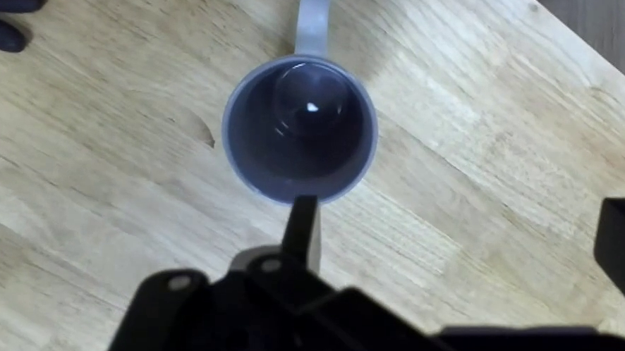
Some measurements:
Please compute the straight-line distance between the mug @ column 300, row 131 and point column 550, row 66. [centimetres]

Roughly 20.3 cm in a straight line.

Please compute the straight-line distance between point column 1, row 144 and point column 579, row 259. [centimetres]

Roughly 48.3 cm in a straight line.

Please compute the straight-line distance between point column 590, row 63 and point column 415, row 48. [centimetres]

Roughly 14.0 cm in a straight line.

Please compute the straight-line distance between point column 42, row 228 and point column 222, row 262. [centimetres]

Roughly 14.6 cm in a straight line.

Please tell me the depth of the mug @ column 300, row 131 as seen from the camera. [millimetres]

The mug @ column 300, row 131 sits about 409 mm away.

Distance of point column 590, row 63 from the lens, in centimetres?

It's about 38.5 cm away.

